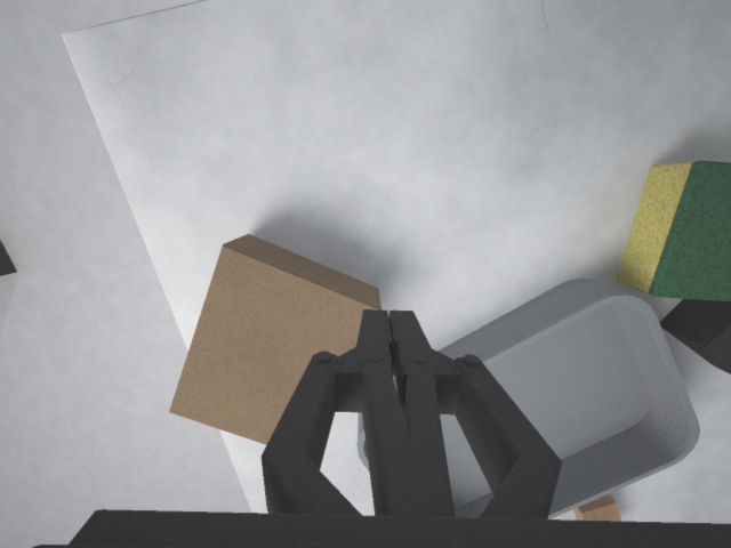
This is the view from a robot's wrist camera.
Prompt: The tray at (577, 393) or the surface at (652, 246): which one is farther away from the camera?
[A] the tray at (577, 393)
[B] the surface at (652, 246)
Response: [A] the tray at (577, 393)

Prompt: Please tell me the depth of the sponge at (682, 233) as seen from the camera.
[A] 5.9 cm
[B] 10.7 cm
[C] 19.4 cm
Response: [C] 19.4 cm

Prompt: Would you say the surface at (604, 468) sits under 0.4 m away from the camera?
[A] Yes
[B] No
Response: [A] Yes

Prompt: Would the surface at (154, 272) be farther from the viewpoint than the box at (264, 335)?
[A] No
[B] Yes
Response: [B] Yes

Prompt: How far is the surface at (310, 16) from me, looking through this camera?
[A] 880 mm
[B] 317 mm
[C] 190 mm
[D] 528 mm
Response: [C] 190 mm

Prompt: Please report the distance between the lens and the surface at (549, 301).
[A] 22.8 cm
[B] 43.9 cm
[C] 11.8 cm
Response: [A] 22.8 cm

